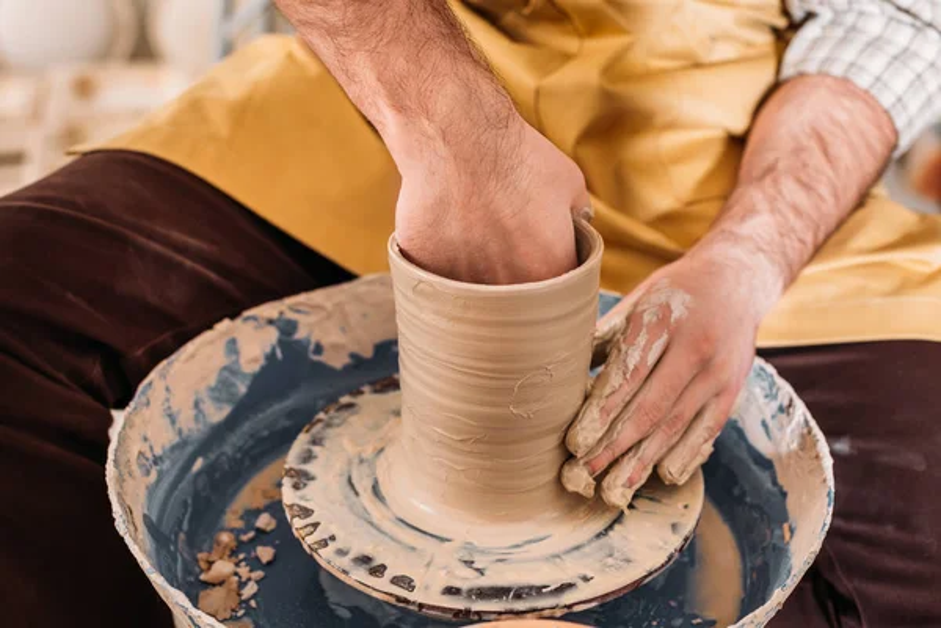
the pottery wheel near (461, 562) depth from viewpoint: 82.4 cm
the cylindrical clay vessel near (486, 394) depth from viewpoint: 80.7 cm
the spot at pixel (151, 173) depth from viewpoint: 107.2 cm
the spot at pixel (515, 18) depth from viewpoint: 109.8 cm
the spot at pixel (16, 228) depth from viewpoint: 97.8 cm
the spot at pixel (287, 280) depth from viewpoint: 108.4 cm
